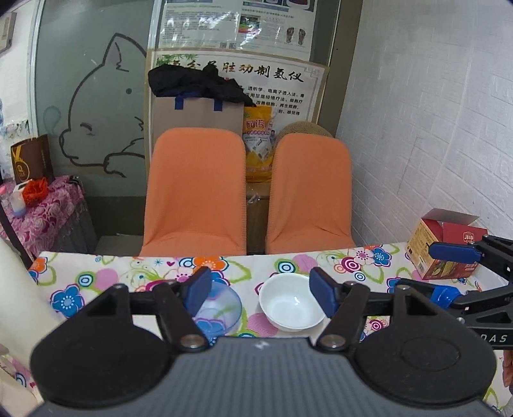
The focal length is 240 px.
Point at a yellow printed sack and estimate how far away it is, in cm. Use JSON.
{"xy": [257, 129], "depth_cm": 114.6}
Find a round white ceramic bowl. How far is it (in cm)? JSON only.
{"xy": [287, 302], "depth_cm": 40.8}
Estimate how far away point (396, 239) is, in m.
0.880
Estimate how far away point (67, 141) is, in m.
1.018
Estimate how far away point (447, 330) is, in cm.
5.1
